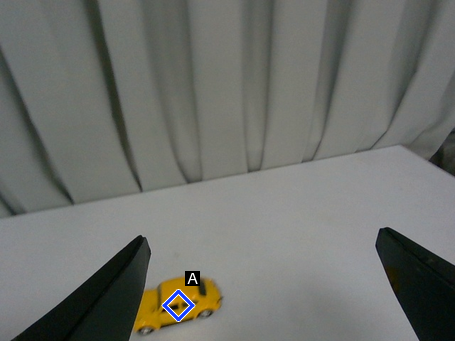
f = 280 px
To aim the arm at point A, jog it 65 mm to the left and 225 mm down.
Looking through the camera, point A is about 325 mm away.
